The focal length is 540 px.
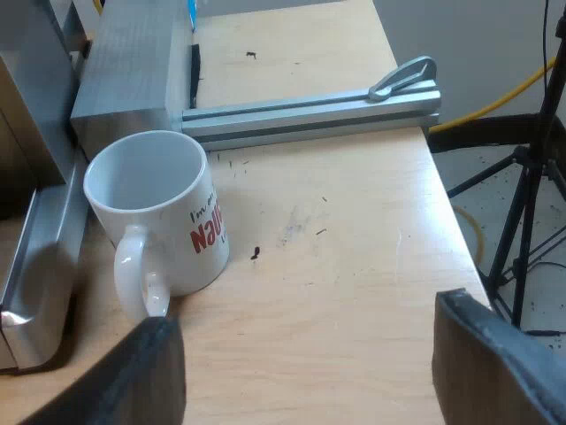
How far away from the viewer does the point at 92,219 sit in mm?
466

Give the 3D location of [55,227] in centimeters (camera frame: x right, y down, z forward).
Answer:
(-16.9, 0.4, 38.9)

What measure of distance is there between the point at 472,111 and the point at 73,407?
5.212 feet

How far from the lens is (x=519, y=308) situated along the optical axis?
1062mm

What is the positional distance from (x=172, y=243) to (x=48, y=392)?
128 mm

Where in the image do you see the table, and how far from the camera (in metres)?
(354, 266), 0.409 metres

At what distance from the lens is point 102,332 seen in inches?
15.27

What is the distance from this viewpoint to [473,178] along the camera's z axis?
107.3 centimetres

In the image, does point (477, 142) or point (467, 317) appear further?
point (477, 142)

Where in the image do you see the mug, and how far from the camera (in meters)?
(177, 248), 0.363 meters

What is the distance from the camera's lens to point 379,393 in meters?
0.340

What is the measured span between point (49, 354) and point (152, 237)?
0.104 meters

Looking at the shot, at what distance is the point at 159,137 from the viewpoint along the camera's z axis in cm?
38.6

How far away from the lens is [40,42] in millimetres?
417

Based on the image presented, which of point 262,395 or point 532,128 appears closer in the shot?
point 262,395

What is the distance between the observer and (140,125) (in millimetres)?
441

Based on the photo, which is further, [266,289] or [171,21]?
[171,21]

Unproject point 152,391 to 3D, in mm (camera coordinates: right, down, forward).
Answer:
(-24, 29, 94)

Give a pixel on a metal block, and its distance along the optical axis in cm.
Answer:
(124,71), 47.5 cm

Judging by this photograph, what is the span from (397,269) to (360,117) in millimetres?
164
